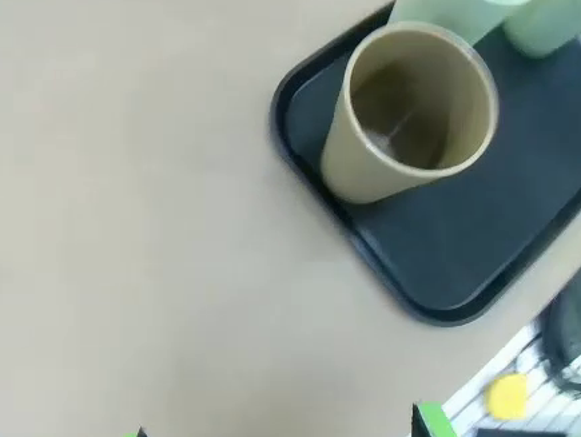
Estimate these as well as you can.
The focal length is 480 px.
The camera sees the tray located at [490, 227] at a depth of 15.8 inches.
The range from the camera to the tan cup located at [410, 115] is 14.4 inches.
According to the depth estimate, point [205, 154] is 15.2 inches from the camera.
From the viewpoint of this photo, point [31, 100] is 14.9 inches away.
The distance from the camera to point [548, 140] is 16.2 inches.
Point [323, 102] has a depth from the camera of 15.6 inches.
